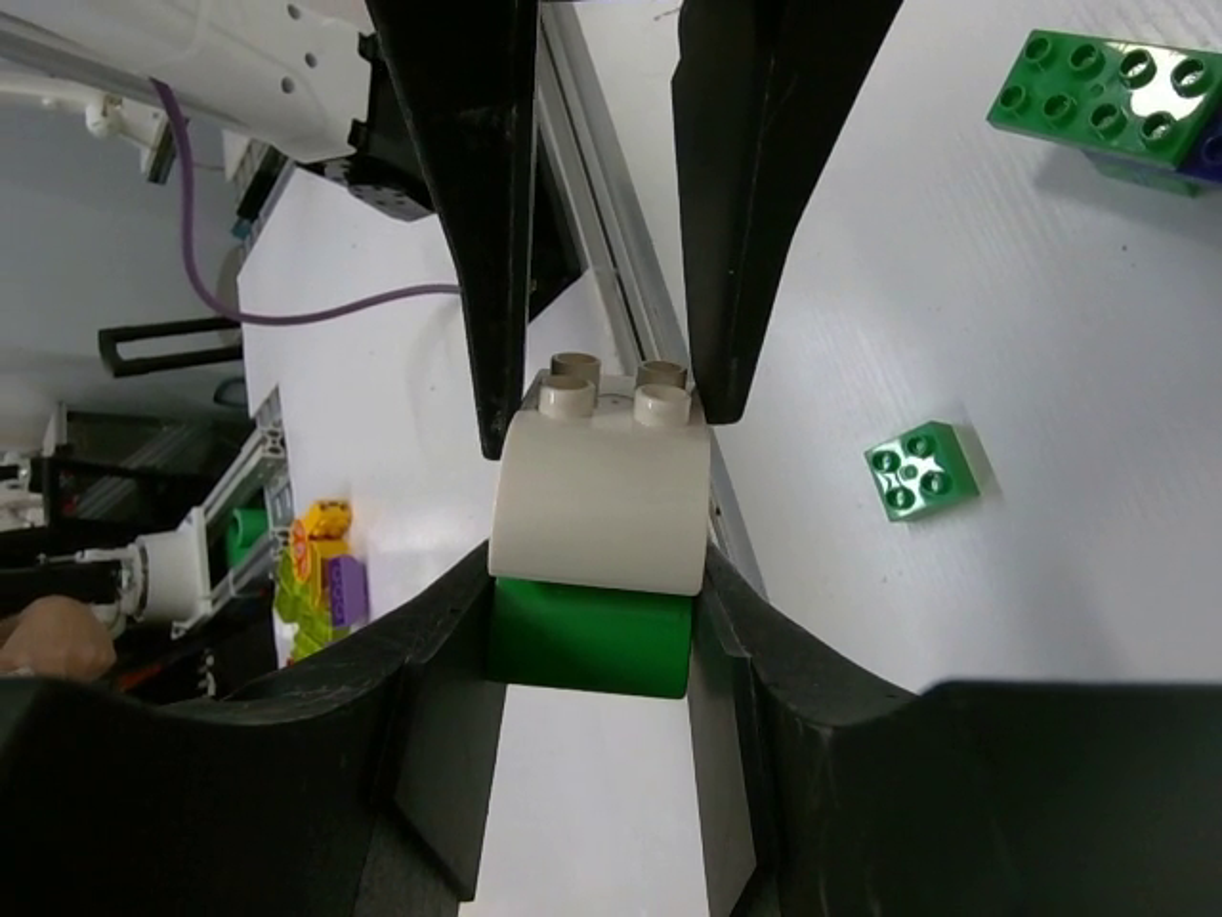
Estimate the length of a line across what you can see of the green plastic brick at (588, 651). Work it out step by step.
Physical size ≈ 1.7 cm
Edge pixels: (584, 691), (595, 588)
Size in pixels = √((595 - 584)² + (691 - 588)²) = 104 px
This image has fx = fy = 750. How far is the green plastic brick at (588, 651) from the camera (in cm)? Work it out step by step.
Depth = focal length · physical size / size in pixels = 750 · 1.7 / 104 = 12.3 cm
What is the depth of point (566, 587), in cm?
11.5
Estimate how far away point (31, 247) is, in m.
2.119
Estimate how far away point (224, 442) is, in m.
2.732
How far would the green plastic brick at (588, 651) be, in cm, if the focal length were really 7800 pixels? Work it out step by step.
Depth = focal length · physical size / size in pixels = 7800 · 1.7 / 104 = 127.5 cm
